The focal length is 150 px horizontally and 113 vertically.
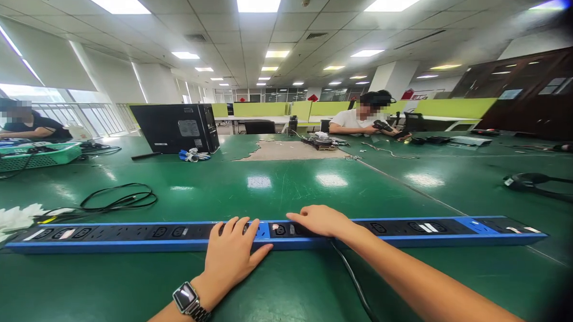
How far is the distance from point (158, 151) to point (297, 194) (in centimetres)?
96.9

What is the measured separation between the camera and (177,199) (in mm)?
422

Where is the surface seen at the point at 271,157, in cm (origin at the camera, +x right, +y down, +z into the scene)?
(-9.5, -3.0, 88.6)

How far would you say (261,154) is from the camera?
0.923m

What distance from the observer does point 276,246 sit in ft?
0.962

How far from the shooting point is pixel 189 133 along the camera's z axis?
0.803 m

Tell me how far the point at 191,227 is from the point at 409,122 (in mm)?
2993

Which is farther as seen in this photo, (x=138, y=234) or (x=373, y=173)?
(x=373, y=173)

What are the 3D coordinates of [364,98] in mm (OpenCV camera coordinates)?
(688, -756, 1637)

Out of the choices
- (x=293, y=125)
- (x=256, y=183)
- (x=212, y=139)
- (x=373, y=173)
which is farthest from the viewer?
(x=293, y=125)

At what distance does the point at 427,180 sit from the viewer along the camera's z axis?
0.747m

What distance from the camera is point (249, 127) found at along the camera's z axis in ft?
6.533

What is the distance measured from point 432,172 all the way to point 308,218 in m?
0.831

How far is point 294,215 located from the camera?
324 millimetres

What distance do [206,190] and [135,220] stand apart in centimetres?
22.2

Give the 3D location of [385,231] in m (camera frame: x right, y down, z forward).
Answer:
(0.202, 0.198, 0.357)

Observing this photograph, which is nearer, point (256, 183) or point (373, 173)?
point (256, 183)

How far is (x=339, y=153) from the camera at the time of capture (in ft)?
3.318

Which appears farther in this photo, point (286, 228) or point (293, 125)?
point (293, 125)

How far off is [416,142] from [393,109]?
13.681ft

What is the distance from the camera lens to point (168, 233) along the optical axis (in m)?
0.257

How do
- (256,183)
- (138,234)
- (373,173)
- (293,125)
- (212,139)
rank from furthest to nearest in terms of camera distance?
(293,125), (212,139), (373,173), (256,183), (138,234)

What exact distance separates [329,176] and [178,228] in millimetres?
583
